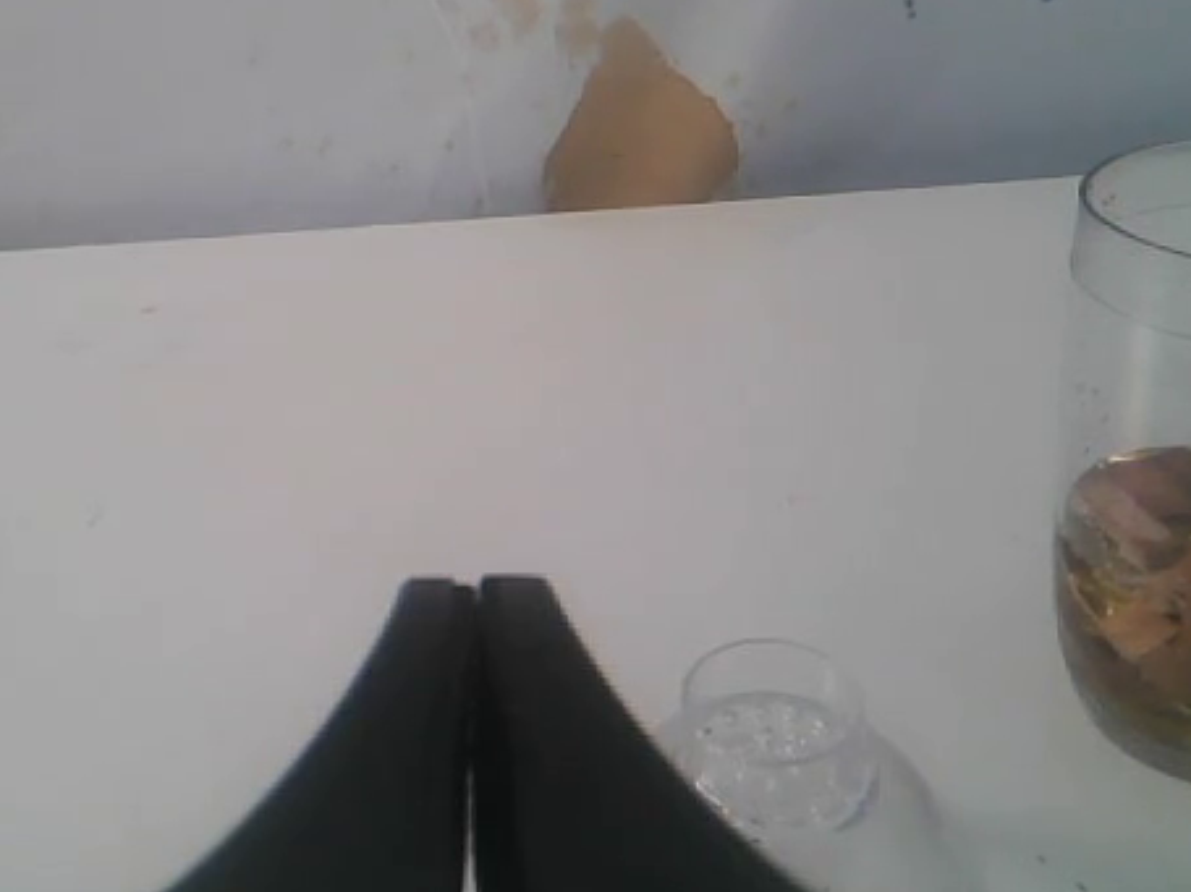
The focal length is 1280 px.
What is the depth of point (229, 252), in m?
0.696
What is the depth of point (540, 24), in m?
0.666
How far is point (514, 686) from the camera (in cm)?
9.5
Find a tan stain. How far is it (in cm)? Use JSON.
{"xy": [645, 142], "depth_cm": 69.8}
